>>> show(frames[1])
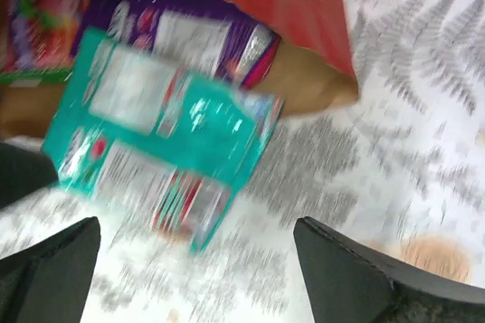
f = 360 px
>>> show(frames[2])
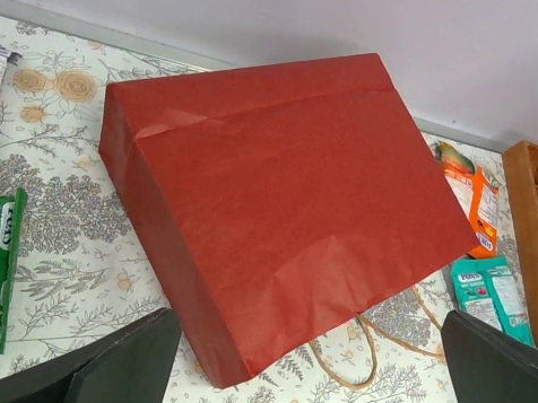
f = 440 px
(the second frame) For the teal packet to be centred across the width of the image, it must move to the left.
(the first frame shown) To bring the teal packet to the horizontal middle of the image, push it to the right.
